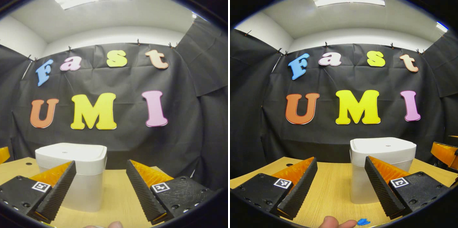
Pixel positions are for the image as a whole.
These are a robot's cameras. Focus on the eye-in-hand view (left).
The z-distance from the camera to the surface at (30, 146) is 70.4 cm.
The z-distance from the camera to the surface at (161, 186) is 6.3 cm.
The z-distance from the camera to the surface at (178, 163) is 63.2 cm.
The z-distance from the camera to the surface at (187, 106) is 68.3 cm.
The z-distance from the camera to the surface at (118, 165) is 68.2 cm.
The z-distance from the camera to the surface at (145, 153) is 68.3 cm.
